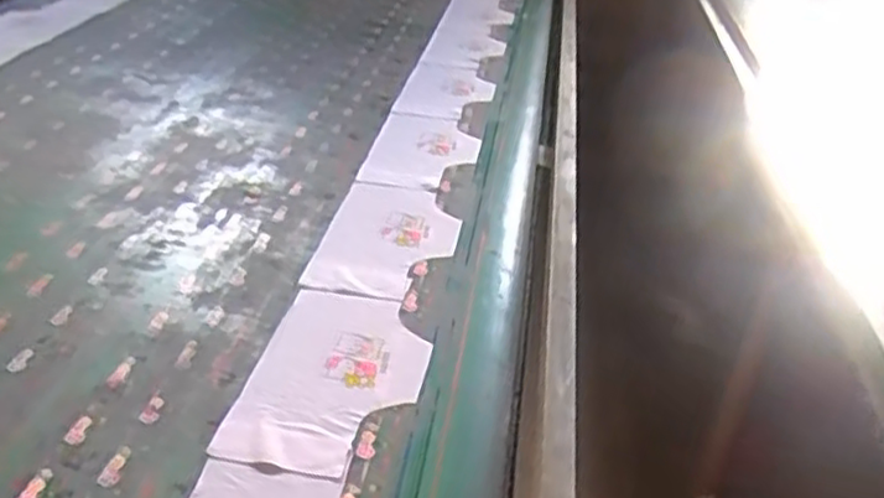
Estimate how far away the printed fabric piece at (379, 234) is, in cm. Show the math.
Edges: (325, 233), (454, 253)
Actual span ≈ 16.8 cm
Apparent span = √((454 - 325)² + (253 - 233)²) = 131 px
Focal length ≈ 820 px
Depth = focal length · actual span / apparent span = 820 · 16.8 / 131 = 105.2 cm
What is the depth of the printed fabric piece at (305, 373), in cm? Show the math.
Edges: (385, 300), (285, 470)
Actual span ≈ 19.7 cm
Apparent span = √((385 - 285)² + (470 - 300)²) = 197 px
Depth = focal length · actual span / apparent span = 820 · 19.7 / 197 = 82.0 cm
